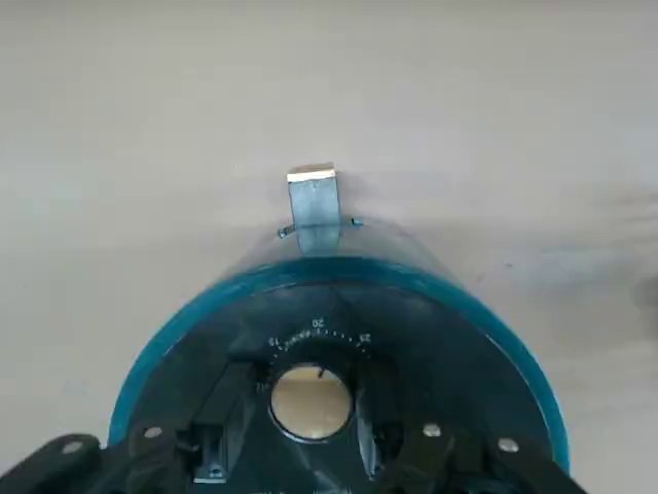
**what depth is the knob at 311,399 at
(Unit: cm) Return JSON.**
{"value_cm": 14.8}

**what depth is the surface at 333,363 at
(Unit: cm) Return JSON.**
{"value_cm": 15.2}

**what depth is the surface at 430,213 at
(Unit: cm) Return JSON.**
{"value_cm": 42.1}

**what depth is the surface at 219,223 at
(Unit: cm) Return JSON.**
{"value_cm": 43.1}

